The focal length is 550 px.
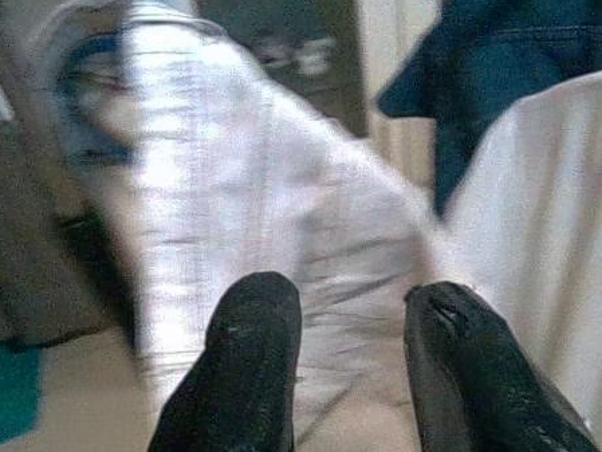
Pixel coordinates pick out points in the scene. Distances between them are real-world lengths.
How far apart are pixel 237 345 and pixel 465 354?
31 mm

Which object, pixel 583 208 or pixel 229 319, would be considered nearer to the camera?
pixel 229 319

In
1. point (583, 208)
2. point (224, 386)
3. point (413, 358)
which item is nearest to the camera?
point (224, 386)

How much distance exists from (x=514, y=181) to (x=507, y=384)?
329mm

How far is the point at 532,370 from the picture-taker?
68 millimetres

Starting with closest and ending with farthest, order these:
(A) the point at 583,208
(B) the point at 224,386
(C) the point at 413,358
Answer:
(B) the point at 224,386 < (C) the point at 413,358 < (A) the point at 583,208

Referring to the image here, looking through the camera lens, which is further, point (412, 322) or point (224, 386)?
point (412, 322)

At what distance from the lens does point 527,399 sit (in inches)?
2.48

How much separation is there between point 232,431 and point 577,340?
1.124 feet

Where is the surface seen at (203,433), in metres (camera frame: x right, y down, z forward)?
(-0.011, 0.024, 0.061)

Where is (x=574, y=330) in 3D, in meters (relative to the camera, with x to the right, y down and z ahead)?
(0.178, 0.068, 0.346)

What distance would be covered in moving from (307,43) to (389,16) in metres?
0.14

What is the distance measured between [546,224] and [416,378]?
0.30 m

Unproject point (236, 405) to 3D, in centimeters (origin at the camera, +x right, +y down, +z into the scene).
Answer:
(-0.8, 2.1, 6.3)

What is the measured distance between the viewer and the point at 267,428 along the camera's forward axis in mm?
62

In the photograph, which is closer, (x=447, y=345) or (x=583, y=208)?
(x=447, y=345)

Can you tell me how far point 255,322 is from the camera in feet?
0.25

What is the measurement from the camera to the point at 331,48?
893mm

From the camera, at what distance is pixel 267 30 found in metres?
0.87

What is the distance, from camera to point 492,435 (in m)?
0.06

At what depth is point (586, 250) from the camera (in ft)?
1.15

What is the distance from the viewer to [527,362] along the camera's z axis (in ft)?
0.23
